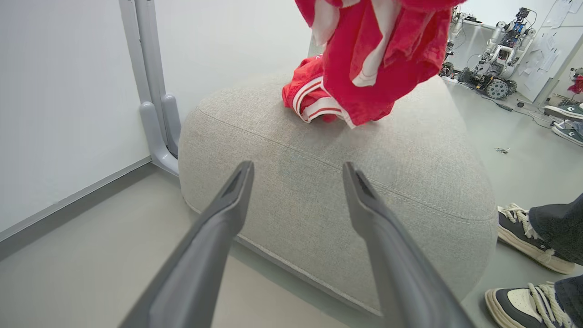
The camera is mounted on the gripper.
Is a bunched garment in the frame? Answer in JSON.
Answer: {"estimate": true}
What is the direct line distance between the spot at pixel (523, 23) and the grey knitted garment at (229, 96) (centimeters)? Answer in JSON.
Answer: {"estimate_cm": null}
